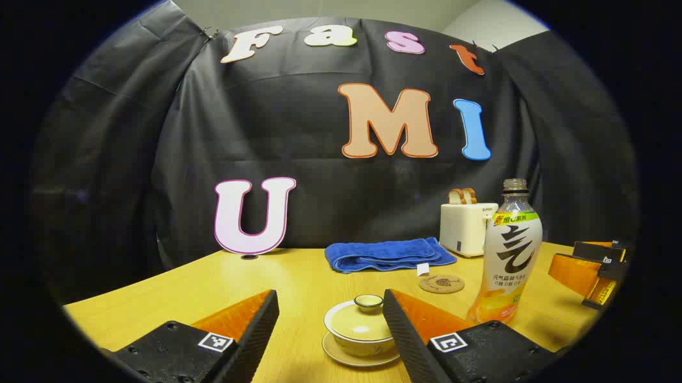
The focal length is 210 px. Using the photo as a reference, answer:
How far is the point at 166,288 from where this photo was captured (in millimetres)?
239

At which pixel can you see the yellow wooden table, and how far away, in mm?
(178, 289), 250 mm

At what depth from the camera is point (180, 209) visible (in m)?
0.55

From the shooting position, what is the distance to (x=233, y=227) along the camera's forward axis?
0.61 meters

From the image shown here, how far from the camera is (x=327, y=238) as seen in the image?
676 millimetres

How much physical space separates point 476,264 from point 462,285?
5.75 inches

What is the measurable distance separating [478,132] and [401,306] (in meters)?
0.80

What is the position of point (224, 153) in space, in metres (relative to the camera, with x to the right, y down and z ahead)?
(-0.421, -0.166, 0.658)

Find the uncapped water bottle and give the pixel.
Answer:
(508,250)

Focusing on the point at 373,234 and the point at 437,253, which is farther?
the point at 373,234

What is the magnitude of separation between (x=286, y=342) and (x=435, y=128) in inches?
30.25

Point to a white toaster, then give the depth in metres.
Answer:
(466, 225), 0.452 metres

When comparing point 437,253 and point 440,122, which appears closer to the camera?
point 437,253

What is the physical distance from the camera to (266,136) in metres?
0.67

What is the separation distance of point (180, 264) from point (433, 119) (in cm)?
110.6

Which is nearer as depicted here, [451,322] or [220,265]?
[451,322]

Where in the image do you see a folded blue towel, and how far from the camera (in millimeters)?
[388, 254], 488 millimeters

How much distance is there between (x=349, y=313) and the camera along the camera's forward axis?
0.15 m

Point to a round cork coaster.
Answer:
(442, 283)

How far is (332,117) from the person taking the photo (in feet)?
2.14

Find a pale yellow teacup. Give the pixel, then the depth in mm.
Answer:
(363, 336), 122 mm

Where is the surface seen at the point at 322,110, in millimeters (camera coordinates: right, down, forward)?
(-61, -316, 653)

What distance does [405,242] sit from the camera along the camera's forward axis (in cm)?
58.6
